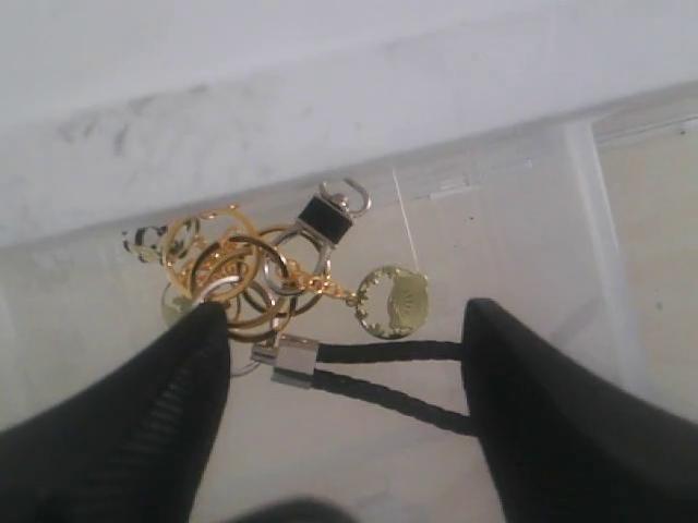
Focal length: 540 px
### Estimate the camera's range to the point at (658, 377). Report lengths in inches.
13.7

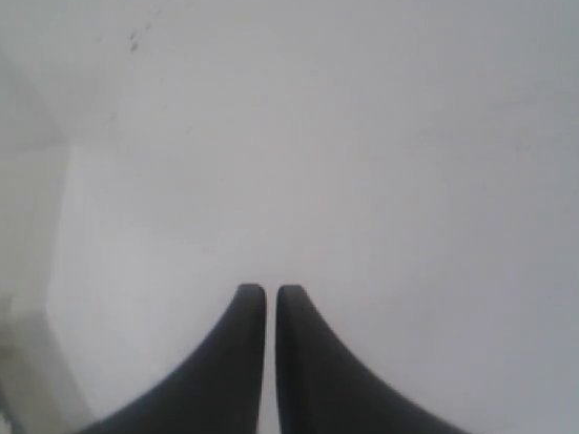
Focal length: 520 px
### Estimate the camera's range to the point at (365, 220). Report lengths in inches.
23.5

